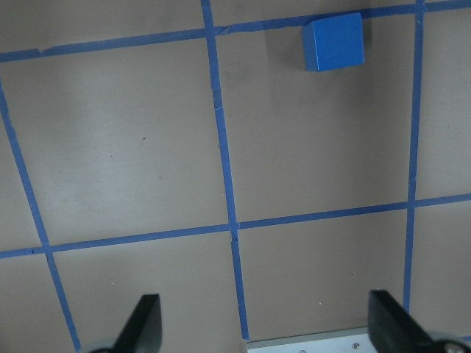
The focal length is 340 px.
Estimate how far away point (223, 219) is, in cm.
44.8
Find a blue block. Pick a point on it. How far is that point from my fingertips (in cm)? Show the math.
Where the fingertips would meet: pixel (263, 302), depth ~ 16.0 cm
Blue block: pixel (333, 40), depth ~ 34.1 cm
Ahead = object depth - fingertip depth = 34.1 - 16.0 = 18.1 cm
Right of the fingertips ~ 8.3 cm
Down from the fingertips ~ -19.4 cm
Distance = sqrt(ahead**2 + right**2 + down**2) = sqrt(18.1**2 + 8.3**2 + (-19.4)**2) = 27.8 cm
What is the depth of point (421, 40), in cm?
39.3
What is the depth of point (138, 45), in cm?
38.0
